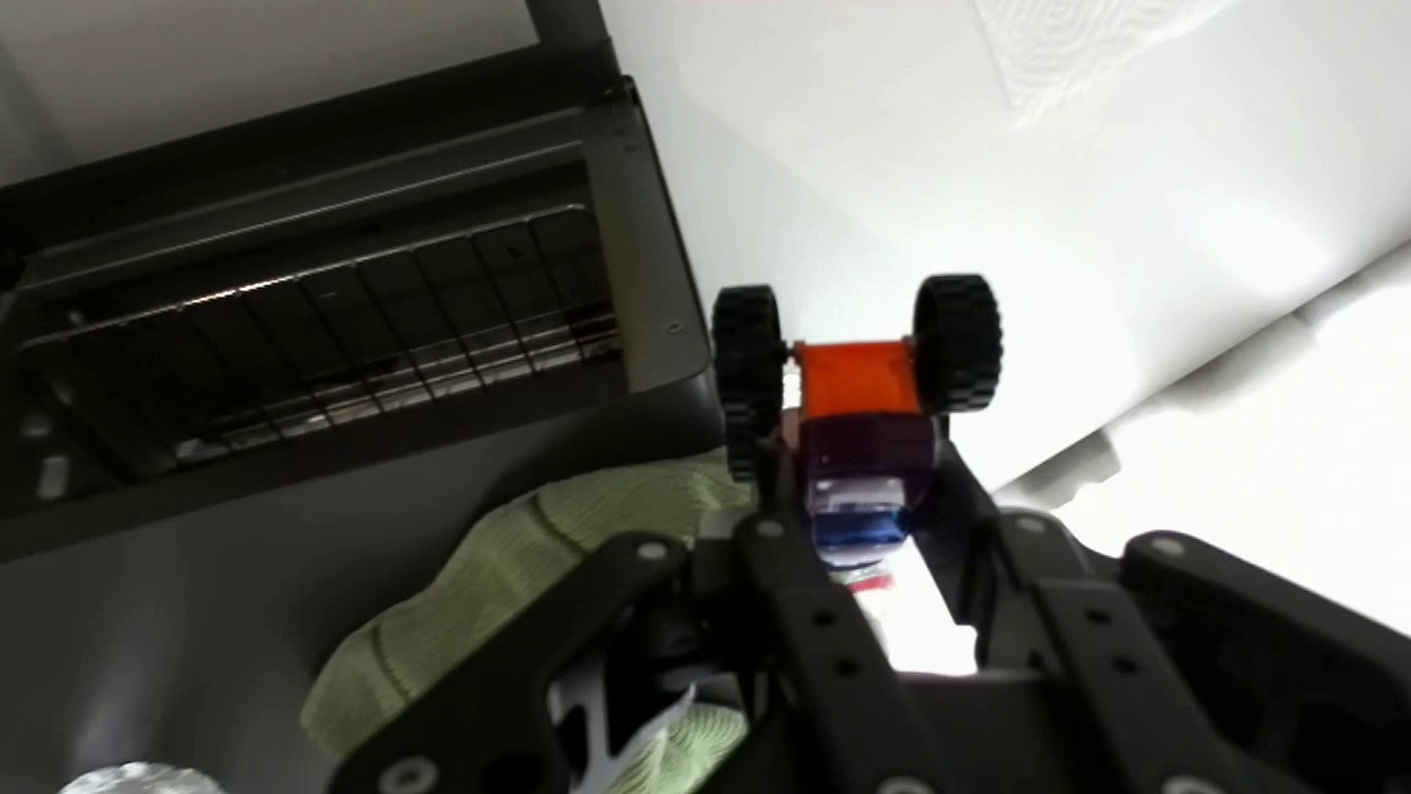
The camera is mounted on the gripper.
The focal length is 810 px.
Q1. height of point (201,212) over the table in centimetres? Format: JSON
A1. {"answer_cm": 2.8}

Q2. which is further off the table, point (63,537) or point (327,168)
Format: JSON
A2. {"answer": "point (63,537)"}

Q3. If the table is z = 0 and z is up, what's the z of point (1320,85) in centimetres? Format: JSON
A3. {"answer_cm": 0.0}

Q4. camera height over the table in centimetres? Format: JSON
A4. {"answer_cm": 37.9}

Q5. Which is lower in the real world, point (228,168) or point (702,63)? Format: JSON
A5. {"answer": "point (702,63)"}

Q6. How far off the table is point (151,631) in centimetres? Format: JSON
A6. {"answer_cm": 20.4}

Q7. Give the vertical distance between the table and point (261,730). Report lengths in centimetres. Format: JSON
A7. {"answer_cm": 20.3}

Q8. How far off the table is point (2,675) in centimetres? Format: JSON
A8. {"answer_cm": 20.3}

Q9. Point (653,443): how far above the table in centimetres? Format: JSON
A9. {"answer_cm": 20.4}

